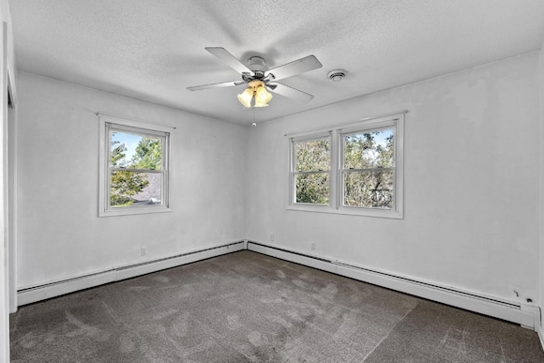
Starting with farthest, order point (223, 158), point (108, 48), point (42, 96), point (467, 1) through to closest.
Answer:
point (223, 158) → point (42, 96) → point (108, 48) → point (467, 1)

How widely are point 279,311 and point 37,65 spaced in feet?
11.7

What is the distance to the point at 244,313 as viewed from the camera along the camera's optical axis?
2.71 meters

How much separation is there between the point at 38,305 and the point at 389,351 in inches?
139

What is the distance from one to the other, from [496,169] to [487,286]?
1179mm

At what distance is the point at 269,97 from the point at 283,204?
8.02 ft

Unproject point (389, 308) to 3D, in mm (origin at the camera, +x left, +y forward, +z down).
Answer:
(-1247, 2819, 1345)

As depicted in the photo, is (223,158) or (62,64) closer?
(62,64)

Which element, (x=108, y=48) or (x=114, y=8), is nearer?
(x=114, y=8)

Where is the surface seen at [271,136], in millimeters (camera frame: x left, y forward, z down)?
(10, 4907, -813)

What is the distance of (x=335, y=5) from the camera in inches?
73.8

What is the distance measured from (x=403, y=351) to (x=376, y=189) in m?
2.00

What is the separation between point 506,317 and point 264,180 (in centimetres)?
368

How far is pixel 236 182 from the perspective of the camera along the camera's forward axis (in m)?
5.22

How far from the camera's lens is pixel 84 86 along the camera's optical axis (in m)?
3.39

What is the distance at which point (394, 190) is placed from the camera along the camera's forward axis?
11.2ft

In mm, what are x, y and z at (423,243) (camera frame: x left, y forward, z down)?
(-1761, 3104, 723)

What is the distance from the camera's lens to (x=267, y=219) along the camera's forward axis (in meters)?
4.93

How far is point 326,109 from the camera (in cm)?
411

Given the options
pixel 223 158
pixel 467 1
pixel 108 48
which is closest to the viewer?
pixel 467 1

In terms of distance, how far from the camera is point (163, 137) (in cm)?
424

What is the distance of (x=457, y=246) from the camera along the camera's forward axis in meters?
2.87

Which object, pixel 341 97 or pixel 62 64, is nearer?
pixel 62 64
